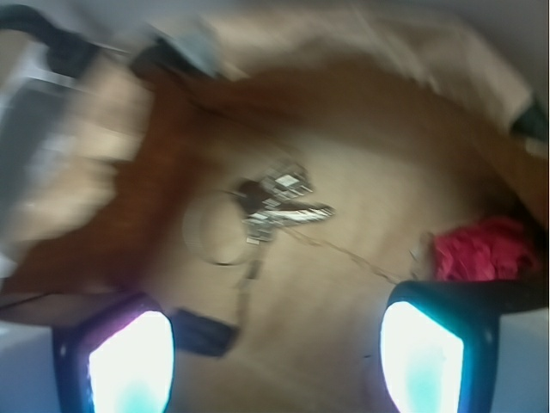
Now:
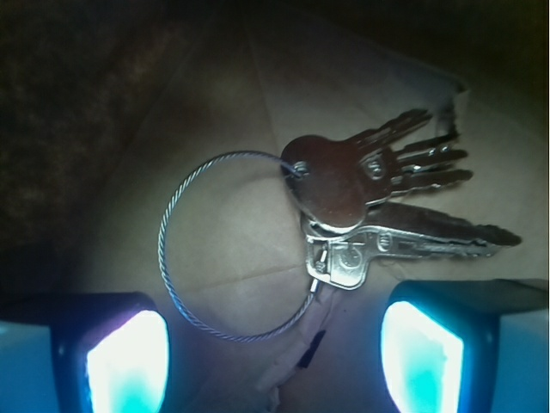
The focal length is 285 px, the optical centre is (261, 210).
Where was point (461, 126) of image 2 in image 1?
[310, 163]
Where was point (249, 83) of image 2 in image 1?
[216, 158]
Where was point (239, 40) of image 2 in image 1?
[208, 138]
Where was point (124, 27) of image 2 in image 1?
[157, 146]
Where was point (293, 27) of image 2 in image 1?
[232, 128]
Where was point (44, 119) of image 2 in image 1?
[130, 191]
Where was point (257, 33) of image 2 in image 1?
[216, 133]
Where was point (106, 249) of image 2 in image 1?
[163, 244]
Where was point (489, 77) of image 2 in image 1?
[322, 137]
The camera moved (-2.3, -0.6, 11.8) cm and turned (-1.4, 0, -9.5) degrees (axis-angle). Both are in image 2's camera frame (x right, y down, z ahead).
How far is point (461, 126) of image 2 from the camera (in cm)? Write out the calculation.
Match in image 1: (310, 163)
Lens distortion: too large to triangulate
Estimated depth ≈ 8.7 cm
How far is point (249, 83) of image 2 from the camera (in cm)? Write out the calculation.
Match in image 1: (216, 158)
Lens distortion: small
With the camera's turn undone = (216, 158) rotated by (1.4, 0, 9.5) degrees = (226, 144)
Disparity in y = 144 - 83 = 61 px
Pixels from centre = 144 - 210 = -66 px
Depth = (focal length * move down - pixels from centre * move ahead) / disparity = (285 * (-0.6) - (-66) * 11.8) / 61 = (-171 - (-778.8)) / 61 = 607.8 / 61 = 10.0 cm
